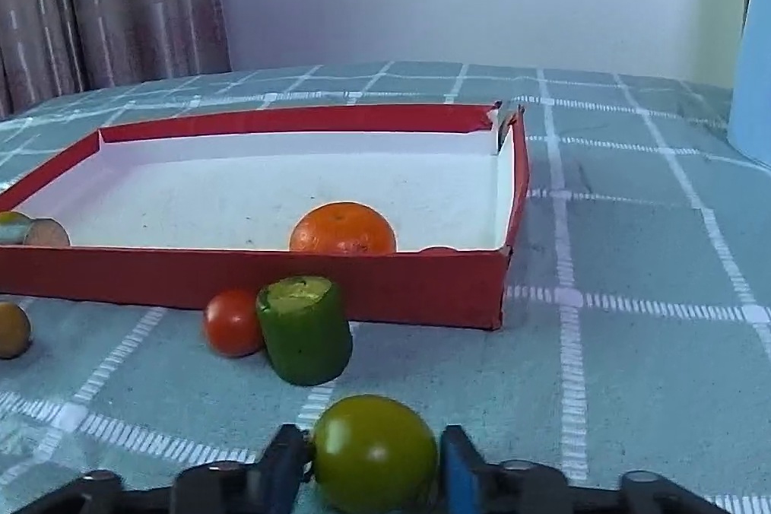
> Wider than 0.6 inches? I mean the cucumber chunk.
yes
> What's nearer the camera in this picture, the red box or the cucumber chunk?
the cucumber chunk
> Give me the direct distance from the red box near (224,283) to the red tomato near (233,322).
approximately 0.9 inches
> Check which of the red tomato near (233,322) and the green tomato near (372,454) is farther from the camera.
the red tomato
